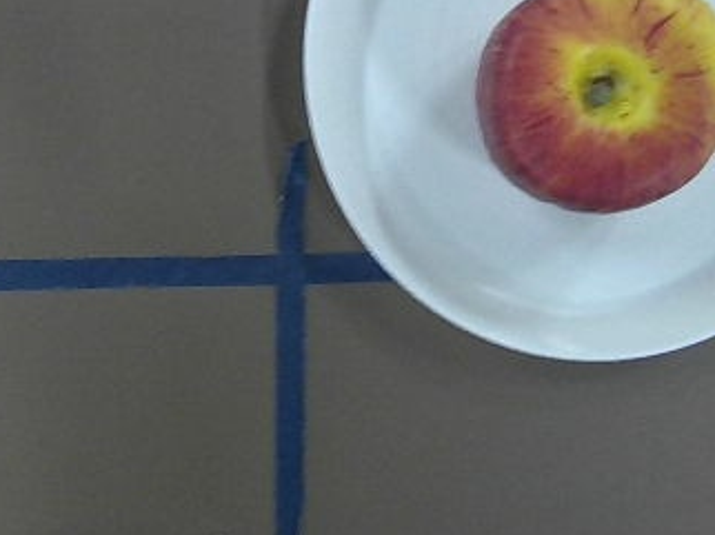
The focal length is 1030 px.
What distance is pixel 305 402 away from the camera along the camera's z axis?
0.332m

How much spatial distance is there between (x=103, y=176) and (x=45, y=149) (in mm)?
19

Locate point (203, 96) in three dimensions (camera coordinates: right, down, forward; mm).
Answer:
(-48, -53, 320)

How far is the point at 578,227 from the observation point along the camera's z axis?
325mm

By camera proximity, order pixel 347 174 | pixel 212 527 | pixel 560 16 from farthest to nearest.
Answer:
pixel 212 527 > pixel 347 174 > pixel 560 16

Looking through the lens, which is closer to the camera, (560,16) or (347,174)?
(560,16)

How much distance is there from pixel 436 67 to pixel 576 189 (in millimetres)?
70

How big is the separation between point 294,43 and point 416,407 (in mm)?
122

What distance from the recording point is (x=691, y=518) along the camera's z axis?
34.5 centimetres

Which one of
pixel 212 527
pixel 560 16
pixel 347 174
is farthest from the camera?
pixel 212 527

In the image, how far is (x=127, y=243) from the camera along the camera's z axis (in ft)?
1.059

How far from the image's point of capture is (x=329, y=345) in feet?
1.085

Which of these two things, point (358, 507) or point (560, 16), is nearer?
point (560, 16)

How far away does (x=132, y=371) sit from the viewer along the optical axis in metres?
0.327

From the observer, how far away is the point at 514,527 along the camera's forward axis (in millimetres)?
341

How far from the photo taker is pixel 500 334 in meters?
0.322

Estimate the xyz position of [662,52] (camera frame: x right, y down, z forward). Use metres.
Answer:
(0.079, -0.056, 0.265)

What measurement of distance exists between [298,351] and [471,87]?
10.0cm

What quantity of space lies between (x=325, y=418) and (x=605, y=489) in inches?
3.74

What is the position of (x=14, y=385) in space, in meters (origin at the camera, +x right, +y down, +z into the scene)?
(-0.107, 0.037, 0.325)

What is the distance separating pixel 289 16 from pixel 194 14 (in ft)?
0.097

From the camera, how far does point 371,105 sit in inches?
12.51

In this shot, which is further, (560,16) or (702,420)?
(702,420)
